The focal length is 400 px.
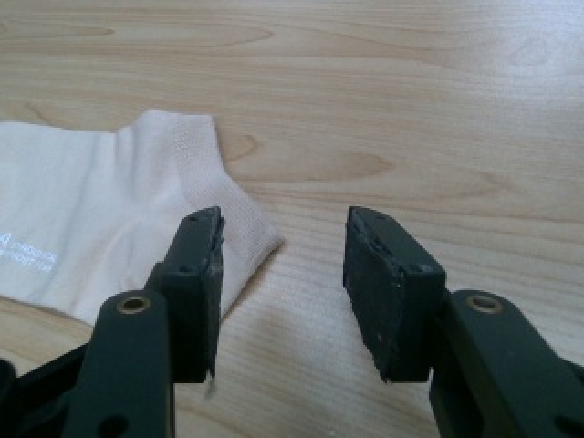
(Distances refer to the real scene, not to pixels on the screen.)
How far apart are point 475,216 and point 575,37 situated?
8.2 cm

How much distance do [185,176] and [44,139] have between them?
8.7 cm

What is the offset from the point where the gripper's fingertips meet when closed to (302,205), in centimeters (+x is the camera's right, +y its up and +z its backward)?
(0.6, 1.1, -2.8)

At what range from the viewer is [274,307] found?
0.125m

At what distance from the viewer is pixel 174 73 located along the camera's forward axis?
186 mm

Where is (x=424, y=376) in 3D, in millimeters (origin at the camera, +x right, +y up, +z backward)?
(25, -30, -78)

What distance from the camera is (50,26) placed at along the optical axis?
0.231 metres

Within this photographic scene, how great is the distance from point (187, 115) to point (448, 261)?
0.379ft

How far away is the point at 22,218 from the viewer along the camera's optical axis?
0.163 metres

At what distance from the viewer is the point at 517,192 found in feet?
0.423

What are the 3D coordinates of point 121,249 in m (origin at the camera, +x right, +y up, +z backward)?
(-0.065, -0.011, -0.145)

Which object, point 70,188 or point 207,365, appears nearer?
point 207,365

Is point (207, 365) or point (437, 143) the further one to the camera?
point (437, 143)

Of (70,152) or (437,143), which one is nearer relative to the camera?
(437,143)

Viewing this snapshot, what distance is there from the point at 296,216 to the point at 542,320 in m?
0.076

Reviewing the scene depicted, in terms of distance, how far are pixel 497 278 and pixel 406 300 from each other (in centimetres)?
5.9

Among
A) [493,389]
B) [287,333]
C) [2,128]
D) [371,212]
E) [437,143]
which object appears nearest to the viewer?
[493,389]

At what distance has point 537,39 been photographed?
6.09 inches

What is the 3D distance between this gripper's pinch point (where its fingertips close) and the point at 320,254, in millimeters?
22

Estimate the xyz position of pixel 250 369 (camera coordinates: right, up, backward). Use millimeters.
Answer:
(-12, -45, -118)

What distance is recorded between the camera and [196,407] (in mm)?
115

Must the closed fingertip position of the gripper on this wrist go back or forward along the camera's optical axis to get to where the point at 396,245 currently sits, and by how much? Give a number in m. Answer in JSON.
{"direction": "back", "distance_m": 0.033}

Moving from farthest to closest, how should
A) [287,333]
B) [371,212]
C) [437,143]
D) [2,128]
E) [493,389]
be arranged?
[2,128], [437,143], [287,333], [371,212], [493,389]

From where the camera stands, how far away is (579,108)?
0.454ft

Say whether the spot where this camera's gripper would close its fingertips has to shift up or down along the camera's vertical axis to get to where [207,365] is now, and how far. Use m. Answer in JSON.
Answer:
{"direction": "down", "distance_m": 0.021}

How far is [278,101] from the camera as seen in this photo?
6.50 inches
